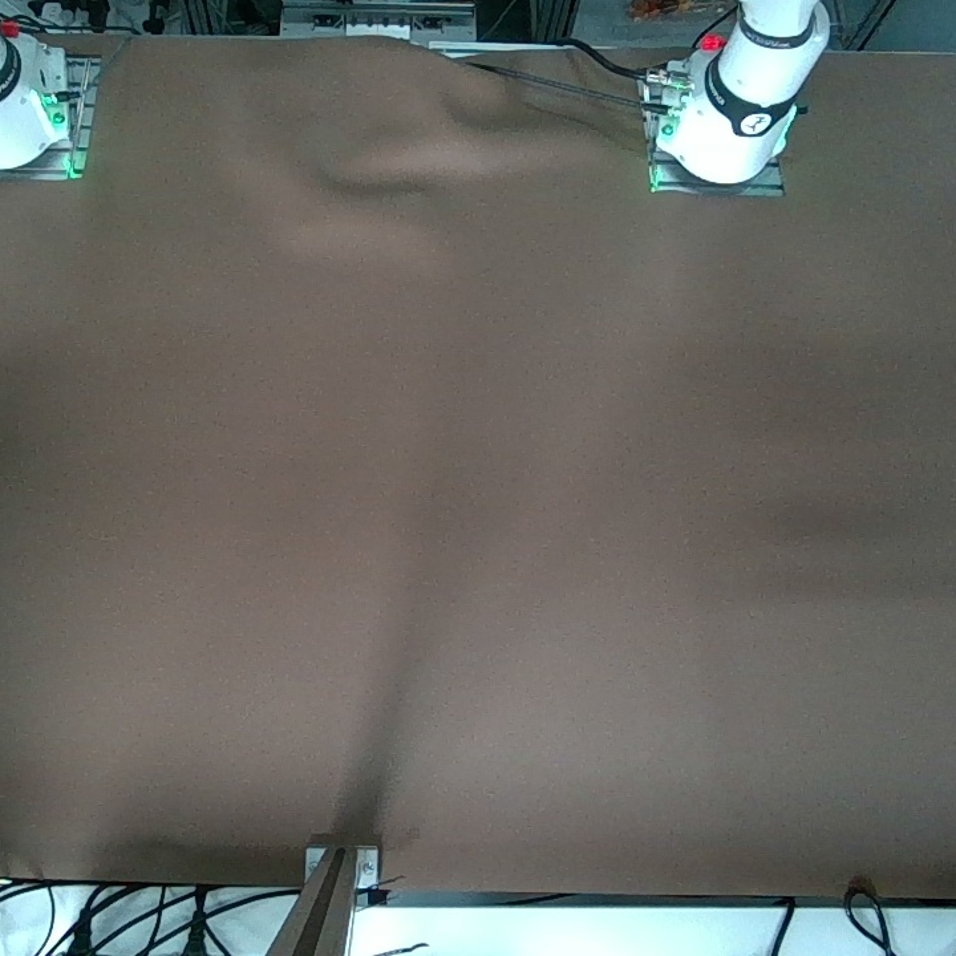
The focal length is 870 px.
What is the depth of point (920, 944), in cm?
94.6
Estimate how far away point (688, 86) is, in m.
1.23
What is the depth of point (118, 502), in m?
1.10
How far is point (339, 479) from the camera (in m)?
1.11
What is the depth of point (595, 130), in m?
1.26
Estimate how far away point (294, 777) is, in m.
0.99
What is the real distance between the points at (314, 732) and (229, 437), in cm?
38.6
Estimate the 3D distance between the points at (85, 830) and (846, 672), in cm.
90.4
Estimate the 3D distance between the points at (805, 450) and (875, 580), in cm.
18.0
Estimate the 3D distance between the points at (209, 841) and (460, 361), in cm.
66.6
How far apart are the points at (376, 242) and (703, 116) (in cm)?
47.7
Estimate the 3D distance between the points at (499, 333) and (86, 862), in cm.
82.1
